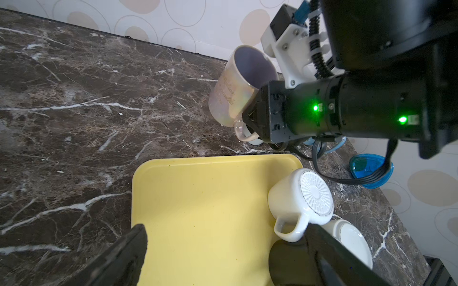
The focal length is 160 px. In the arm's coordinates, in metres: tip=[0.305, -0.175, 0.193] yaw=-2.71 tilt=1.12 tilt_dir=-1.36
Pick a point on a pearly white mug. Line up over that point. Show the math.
Pearly white mug: at (299, 198)
Spot straight below the gripper: (174, 252)
Gap right in the image ≈ 0.171 m
Gap up in the image ≈ 0.067 m
Image right, in the arm's axes = (cos(yaw), sin(yaw)) = (cos(-2.71), sin(-2.71)) = (-0.908, -0.418)
Image up, in the arm's axes = (-sin(yaw), cos(yaw)) = (0.418, -0.908)
Move = gap right · image right + gap up · image up = 0.171 · (-0.908, -0.418) + 0.067 · (0.418, -0.908) = (-0.127, -0.132) m
Target = tip + move = (0.305, -0.175) + (-0.127, -0.132) = (0.178, -0.307) m
Length of the move = √((-0.127)² + (-0.132)²) = 0.183 m
Lined up before the move (within 0.02 m)? 0.183 ≥ 0.02, so no
